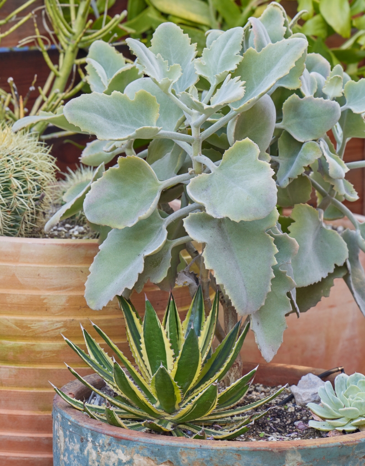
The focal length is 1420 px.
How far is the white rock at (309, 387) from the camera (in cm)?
219.7
